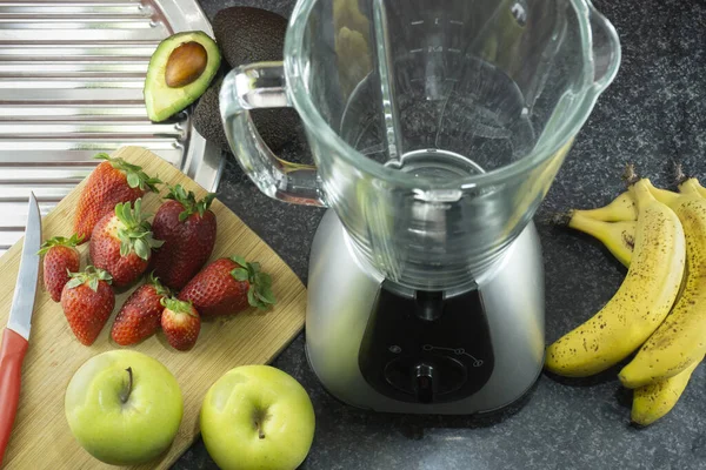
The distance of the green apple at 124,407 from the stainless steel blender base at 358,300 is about 0.176 meters.
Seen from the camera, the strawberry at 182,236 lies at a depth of 1.085 meters.
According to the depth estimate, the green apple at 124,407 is 1.012 meters from the camera.
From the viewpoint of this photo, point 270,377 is 1.038 meters away.
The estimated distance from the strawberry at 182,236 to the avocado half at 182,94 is 0.140 meters.
